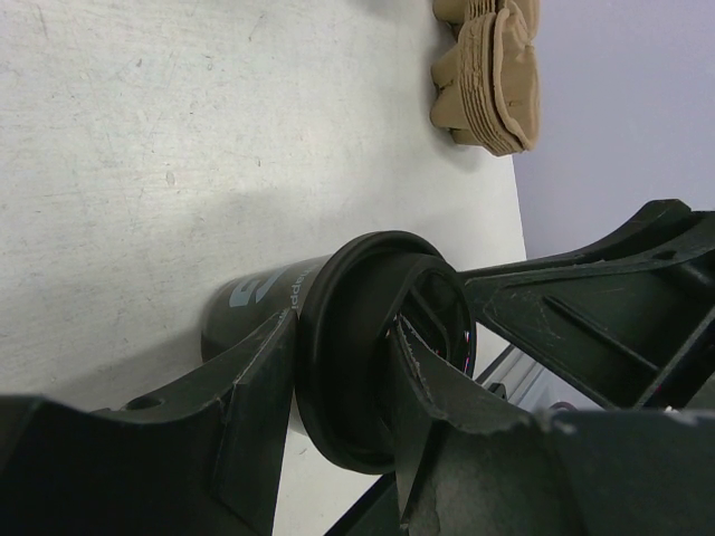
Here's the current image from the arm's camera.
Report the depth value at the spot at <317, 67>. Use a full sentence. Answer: In camera coordinates, the spot at <317, 67> has a depth of 28.1 centimetres.
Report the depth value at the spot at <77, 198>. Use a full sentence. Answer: In camera coordinates, the spot at <77, 198> has a depth of 17.1 centimetres.
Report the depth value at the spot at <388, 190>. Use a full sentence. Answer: In camera coordinates, the spot at <388, 190> has a depth of 33.5 centimetres.
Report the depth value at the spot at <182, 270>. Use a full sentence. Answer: In camera coordinates, the spot at <182, 270> has a depth of 20.4 centimetres.
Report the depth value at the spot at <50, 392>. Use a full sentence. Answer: In camera coordinates, the spot at <50, 392> has a depth of 16.1 centimetres.
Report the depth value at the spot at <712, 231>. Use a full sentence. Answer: In camera coordinates, the spot at <712, 231> has a depth of 17.2 centimetres.
